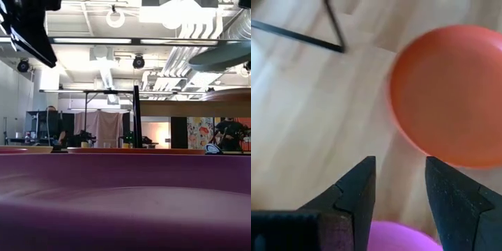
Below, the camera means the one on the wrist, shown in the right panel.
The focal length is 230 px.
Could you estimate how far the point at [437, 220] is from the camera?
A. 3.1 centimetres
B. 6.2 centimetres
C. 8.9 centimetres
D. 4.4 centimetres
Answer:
C
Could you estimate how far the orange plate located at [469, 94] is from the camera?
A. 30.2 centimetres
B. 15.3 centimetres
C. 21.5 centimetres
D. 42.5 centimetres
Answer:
A
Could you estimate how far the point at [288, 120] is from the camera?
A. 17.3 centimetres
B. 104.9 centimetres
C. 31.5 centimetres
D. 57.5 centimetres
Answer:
C
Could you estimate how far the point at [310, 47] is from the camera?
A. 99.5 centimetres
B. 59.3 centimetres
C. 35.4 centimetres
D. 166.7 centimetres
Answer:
C
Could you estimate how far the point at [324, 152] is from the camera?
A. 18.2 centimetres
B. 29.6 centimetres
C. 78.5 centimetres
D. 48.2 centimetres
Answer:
B
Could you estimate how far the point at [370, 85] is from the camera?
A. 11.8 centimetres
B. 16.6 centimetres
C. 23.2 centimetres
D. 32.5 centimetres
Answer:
D
